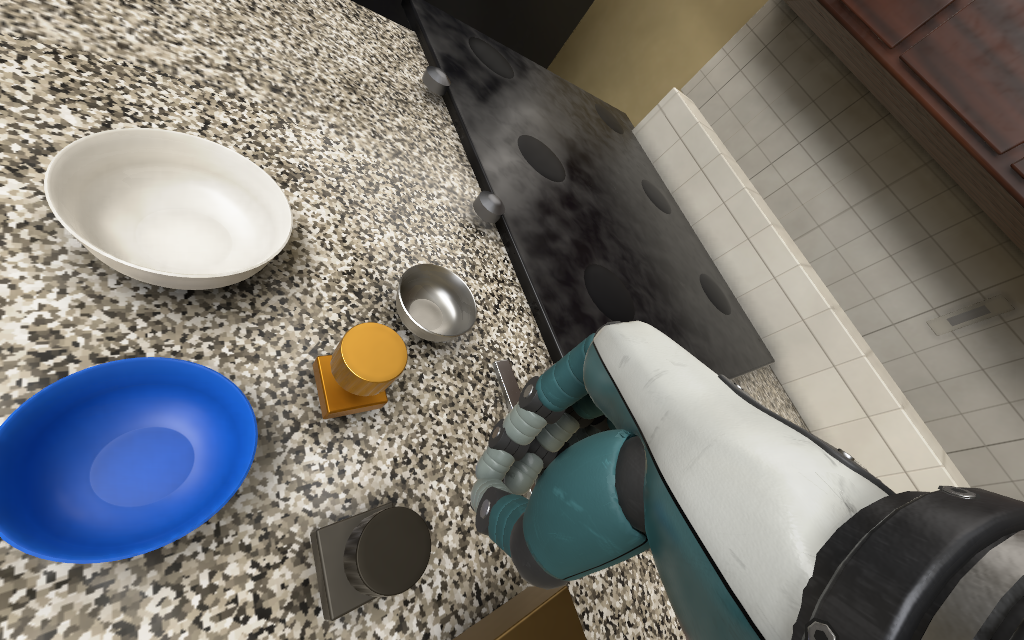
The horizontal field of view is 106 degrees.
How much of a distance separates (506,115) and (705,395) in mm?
795

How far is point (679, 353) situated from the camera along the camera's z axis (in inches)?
4.44

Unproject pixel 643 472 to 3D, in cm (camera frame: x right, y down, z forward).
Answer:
(3.0, 3.4, 8.8)

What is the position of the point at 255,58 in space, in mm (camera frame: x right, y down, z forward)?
(-315, -321, 479)

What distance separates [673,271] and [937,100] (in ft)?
3.010

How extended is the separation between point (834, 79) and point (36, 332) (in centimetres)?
236.1

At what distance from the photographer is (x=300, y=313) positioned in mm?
358

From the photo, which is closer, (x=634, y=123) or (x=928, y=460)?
(x=928, y=460)

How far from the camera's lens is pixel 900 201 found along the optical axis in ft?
4.883

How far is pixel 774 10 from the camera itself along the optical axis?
1.761m

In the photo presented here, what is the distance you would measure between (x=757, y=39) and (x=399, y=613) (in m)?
2.480

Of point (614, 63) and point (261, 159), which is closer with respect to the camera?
point (261, 159)

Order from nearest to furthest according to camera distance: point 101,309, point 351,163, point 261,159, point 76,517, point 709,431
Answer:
point 709,431 < point 76,517 < point 101,309 < point 261,159 < point 351,163

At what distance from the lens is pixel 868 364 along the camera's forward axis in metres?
0.848

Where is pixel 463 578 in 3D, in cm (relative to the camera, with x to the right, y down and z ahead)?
(-4.1, 21.8, 32.9)

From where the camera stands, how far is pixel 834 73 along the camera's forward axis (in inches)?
63.61

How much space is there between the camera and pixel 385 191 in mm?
498

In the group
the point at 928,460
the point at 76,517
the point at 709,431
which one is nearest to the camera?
the point at 709,431

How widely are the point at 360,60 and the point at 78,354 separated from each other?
21.71 inches

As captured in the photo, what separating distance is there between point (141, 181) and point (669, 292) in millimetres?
797

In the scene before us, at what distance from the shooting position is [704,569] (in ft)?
0.213

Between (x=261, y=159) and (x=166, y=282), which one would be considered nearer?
(x=166, y=282)

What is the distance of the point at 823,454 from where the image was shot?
0.071m
